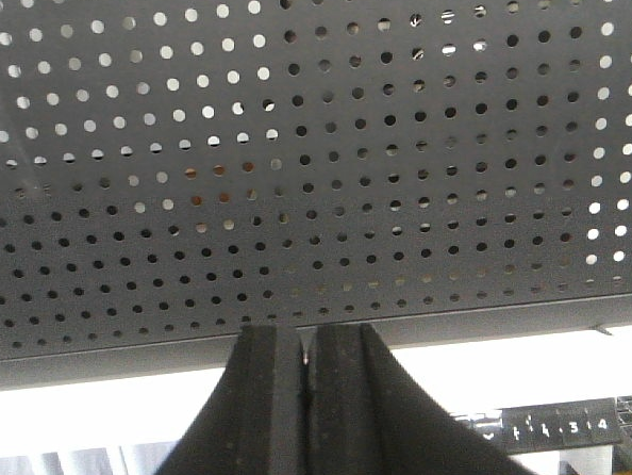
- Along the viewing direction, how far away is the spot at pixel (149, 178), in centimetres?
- 29.2 centimetres
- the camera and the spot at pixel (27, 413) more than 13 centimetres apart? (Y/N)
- Y
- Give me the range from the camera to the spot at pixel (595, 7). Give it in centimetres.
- 26.7 centimetres
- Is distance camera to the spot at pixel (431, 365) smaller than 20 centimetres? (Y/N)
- N
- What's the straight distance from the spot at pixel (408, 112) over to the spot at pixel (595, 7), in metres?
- 0.104 metres
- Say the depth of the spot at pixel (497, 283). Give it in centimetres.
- 32.5 centimetres
